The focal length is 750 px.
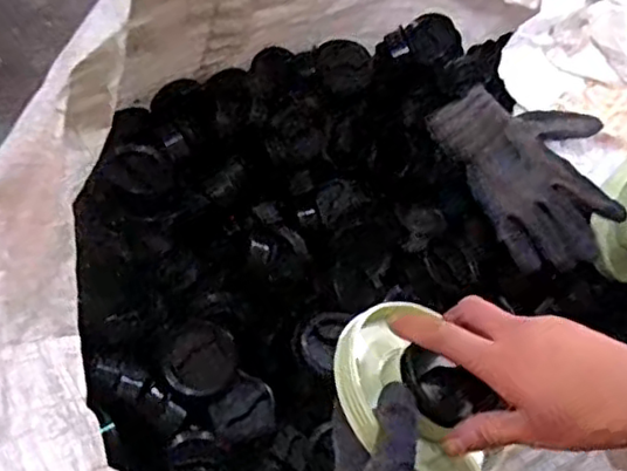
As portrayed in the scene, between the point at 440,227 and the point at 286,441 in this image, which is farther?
the point at 440,227

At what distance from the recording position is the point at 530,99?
2.579 ft

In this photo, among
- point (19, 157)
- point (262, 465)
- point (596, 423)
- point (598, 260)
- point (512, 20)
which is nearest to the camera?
point (596, 423)

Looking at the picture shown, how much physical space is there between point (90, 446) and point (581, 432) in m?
0.372

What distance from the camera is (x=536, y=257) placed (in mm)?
730

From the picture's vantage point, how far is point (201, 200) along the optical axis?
2.418 feet

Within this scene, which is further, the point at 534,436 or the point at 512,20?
the point at 512,20

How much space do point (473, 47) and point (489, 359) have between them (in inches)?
22.92

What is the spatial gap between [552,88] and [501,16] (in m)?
0.165

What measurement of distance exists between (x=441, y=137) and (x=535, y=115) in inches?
3.73

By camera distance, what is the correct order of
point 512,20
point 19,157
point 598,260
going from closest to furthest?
point 19,157
point 598,260
point 512,20

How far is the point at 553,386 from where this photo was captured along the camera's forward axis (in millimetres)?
417

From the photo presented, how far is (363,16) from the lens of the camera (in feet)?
2.870

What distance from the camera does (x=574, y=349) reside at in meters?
0.427

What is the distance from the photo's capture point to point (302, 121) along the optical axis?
813 mm

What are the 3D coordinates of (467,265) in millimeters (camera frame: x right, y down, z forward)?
(161, 31, 783)

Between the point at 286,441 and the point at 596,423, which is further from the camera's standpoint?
the point at 286,441

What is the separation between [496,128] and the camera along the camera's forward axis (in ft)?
2.454

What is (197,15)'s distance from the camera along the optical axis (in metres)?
0.725

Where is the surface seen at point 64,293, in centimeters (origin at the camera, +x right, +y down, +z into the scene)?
(-19.7, 4.6, 59.8)

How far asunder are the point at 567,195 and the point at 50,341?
483mm

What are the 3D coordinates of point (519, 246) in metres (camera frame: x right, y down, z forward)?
(0.202, 0.011, 0.733)

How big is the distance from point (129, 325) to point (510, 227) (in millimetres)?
375
